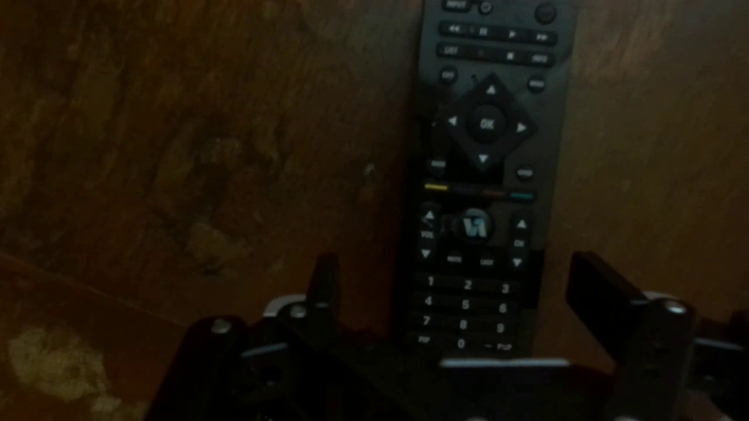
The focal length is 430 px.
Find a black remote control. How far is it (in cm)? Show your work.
Location: (495, 53)
Edge pixels: (409, 166), (554, 182)
Span in pixels = √((554 − 409)² + (182 − 166)²) = 146 px
Actual span ≈ 5.2 cm
Depth = focal length × actual span ÷ span in pixels = 430 × 5.2 ÷ 146 = 15.3 cm
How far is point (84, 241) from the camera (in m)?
0.19
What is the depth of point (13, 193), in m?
0.18
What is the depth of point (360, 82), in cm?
18.0
